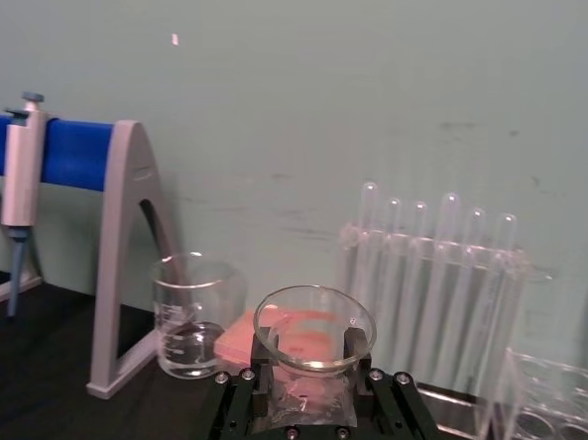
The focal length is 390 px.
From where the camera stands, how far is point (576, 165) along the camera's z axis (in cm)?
33.7

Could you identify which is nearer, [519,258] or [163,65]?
[519,258]

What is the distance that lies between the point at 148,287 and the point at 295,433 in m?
0.492

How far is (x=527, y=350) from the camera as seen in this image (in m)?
0.394

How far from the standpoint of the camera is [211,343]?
16.74 inches

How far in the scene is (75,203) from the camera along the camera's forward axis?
562mm

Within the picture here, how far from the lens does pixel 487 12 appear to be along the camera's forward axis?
328mm

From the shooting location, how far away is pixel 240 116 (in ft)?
1.416

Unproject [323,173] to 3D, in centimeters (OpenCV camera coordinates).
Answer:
(3.1, -4.9, 41.7)

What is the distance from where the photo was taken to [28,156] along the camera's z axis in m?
0.391

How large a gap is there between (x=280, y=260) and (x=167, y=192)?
0.170m

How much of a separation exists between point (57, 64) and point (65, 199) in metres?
0.186

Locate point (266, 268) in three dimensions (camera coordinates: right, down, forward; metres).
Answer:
(-0.034, 0.058, 0.474)

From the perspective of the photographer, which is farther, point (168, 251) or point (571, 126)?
point (168, 251)

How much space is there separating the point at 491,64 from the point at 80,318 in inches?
22.53

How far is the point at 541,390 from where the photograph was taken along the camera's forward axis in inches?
14.20

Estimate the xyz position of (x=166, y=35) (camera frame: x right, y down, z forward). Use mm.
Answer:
(-144, -208, 436)

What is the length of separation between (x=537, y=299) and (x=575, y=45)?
0.229 m

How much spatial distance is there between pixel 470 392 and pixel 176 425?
0.310 meters

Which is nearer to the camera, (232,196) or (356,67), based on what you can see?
(356,67)

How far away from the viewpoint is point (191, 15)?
1.375 ft
